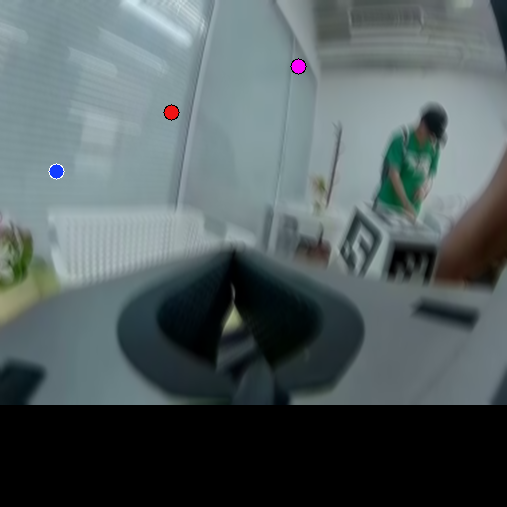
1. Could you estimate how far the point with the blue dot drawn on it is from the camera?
~15.6 inches
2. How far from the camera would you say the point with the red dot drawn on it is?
~26.2 inches
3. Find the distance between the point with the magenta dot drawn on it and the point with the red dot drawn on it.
~64.8 inches
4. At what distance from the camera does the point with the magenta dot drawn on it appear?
~66.8 inches
